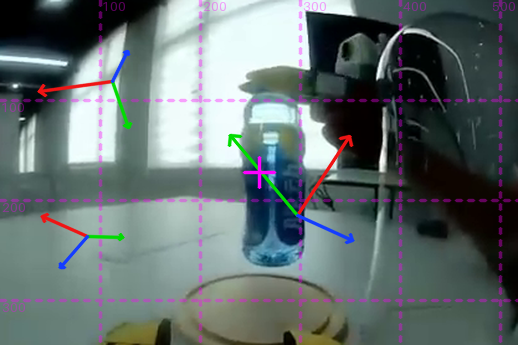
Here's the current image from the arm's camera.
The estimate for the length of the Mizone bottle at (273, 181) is 182 millimetres.
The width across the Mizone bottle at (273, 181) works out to 67 millimetres.
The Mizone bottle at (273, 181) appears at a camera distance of 259 millimetres.
